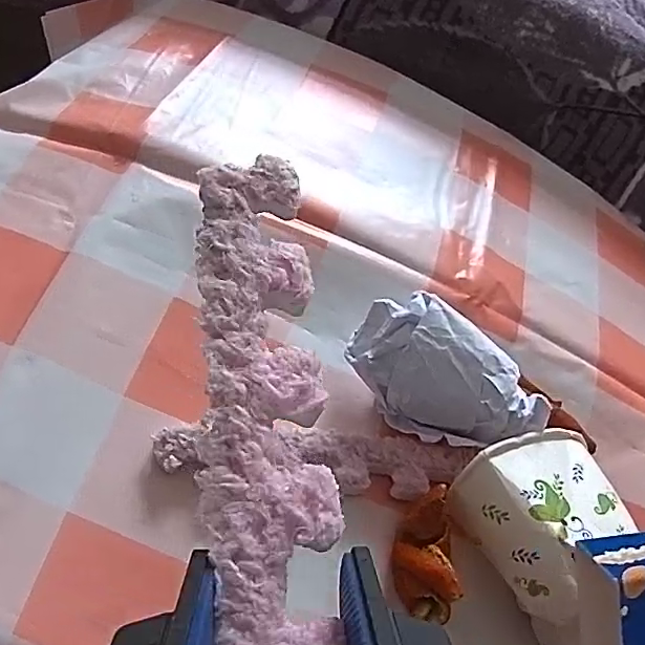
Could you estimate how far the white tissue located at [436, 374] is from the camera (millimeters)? about 271 mm
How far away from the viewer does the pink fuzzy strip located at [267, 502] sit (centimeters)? about 12 cm
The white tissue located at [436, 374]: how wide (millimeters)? about 57 mm
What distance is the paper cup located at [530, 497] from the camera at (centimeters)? about 25 cm
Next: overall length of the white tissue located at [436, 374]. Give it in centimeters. about 8 cm
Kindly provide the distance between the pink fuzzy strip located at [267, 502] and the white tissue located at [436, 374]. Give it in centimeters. about 17 cm
